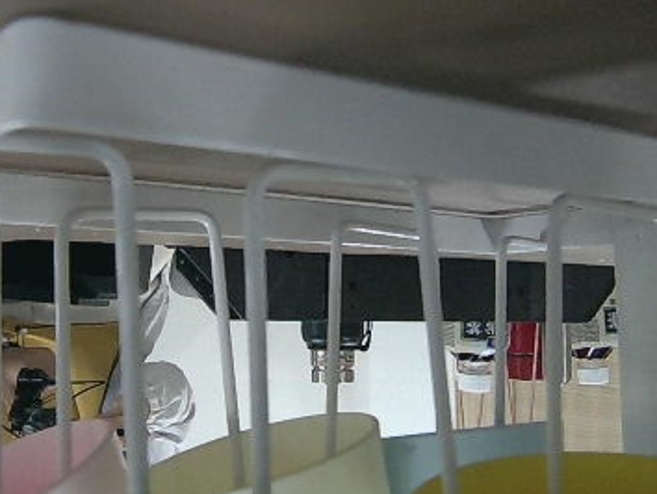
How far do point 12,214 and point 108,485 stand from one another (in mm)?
79

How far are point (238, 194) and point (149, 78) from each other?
6.14 inches

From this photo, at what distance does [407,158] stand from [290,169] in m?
0.025

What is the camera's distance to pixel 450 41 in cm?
11.9

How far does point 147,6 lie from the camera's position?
104mm

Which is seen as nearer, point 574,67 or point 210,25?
point 210,25

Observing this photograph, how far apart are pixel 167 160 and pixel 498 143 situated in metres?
0.094

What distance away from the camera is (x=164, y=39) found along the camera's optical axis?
0.116 meters

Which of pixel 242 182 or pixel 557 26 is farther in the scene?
pixel 242 182

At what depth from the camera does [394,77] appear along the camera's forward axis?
0.449ft

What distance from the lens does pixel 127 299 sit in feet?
0.453

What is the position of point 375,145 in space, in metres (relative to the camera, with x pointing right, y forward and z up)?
(0.008, 0.138, 0.016)

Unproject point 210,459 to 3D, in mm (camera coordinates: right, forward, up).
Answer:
(-36, 262, -64)

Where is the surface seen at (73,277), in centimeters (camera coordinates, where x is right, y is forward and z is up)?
(-16.1, 54.0, -1.9)

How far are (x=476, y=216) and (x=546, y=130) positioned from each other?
0.562 ft

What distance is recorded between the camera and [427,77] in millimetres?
137

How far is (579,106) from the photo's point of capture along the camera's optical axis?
0.157m

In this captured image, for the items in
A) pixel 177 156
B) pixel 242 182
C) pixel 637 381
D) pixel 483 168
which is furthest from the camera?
pixel 637 381

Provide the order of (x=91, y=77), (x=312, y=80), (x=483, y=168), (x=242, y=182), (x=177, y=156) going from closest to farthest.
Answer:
(x=91, y=77) → (x=312, y=80) → (x=483, y=168) → (x=177, y=156) → (x=242, y=182)

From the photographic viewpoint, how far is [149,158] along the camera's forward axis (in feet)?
0.705

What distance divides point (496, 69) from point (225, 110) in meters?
0.043

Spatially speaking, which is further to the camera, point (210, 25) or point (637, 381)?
point (637, 381)

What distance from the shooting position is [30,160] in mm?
218
